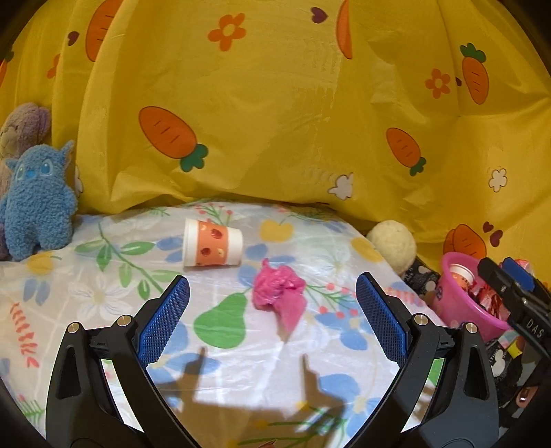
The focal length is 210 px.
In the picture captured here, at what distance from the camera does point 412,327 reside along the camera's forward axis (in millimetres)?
62

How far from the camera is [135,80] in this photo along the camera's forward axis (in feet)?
0.80

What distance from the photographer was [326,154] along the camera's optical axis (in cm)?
34.7

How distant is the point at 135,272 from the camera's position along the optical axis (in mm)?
244

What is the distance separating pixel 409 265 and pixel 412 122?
0.36 m

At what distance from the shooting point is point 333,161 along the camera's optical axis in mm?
355

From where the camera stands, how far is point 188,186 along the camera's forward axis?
16.06 inches

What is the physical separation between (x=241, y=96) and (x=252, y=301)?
0.32m

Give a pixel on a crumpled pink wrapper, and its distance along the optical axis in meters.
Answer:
(279,293), 0.232 meters

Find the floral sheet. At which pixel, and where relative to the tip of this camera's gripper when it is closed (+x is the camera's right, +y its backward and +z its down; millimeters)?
[103,286], offset (-228, -73, 56)

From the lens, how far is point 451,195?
17.71 inches

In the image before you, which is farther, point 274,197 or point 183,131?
point 274,197

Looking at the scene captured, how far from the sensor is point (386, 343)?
70 mm

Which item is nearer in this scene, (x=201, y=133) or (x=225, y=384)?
(x=225, y=384)

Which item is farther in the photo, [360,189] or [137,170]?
[360,189]

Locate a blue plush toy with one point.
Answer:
[38, 203]

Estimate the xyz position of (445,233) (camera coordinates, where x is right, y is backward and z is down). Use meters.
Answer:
(0.506, -0.461, 0.042)

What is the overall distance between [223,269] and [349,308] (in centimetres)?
19.0

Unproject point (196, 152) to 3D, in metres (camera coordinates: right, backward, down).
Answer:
(-0.152, -0.382, -0.132)

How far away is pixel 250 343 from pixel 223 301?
66 mm
